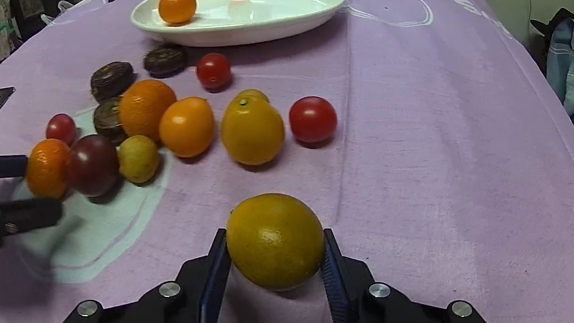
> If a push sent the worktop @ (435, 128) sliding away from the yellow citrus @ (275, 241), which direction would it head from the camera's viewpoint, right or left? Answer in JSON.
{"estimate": "right"}
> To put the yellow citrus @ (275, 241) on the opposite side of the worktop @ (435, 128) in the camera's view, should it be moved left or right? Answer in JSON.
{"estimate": "right"}
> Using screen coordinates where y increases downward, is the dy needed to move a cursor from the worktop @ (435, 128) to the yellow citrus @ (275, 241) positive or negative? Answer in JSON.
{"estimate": "positive"}
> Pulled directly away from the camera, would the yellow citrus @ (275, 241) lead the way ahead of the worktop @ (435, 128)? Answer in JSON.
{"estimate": "no"}
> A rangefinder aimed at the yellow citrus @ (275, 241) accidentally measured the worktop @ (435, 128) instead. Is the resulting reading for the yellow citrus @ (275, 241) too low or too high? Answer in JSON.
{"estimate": "too high"}
